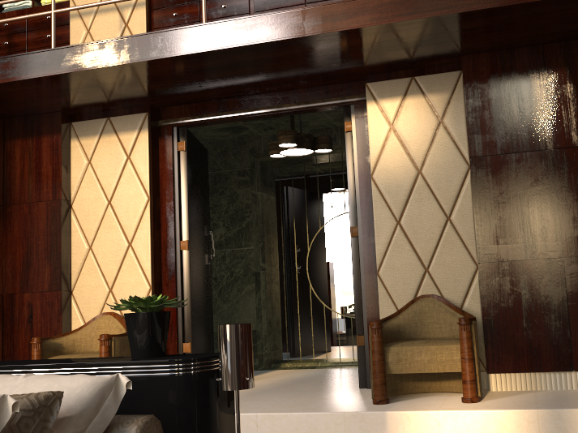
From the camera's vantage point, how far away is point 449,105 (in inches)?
167

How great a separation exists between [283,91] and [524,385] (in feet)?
7.71

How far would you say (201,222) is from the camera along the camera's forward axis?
5.32 metres

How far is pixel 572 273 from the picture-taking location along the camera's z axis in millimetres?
3835

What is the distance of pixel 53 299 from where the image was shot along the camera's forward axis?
15.9 ft

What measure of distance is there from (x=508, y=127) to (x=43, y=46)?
3349 mm

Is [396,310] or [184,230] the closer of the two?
[396,310]

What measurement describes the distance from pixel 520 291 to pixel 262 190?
303 centimetres

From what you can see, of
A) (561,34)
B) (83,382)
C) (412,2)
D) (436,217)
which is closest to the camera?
(83,382)

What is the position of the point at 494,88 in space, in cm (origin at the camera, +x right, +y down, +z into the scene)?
(119, -74, 408)

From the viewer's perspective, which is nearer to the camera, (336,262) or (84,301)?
(84,301)

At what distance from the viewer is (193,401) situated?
219 cm

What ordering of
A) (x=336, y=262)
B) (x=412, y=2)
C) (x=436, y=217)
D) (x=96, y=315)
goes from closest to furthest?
(x=412, y=2)
(x=436, y=217)
(x=96, y=315)
(x=336, y=262)

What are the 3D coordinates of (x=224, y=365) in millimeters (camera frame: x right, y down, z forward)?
(-176, 411, 2006)

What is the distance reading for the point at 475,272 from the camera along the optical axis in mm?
4103

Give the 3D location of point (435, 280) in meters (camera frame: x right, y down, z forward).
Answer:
(0.86, 0.38, 4.16)

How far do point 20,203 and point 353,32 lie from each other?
2667 mm

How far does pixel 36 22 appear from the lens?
532cm

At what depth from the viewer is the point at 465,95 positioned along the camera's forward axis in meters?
4.12

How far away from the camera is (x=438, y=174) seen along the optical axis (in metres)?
4.22

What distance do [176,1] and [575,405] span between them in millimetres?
3581

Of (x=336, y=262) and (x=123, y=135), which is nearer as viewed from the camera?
(x=123, y=135)

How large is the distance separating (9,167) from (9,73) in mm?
927
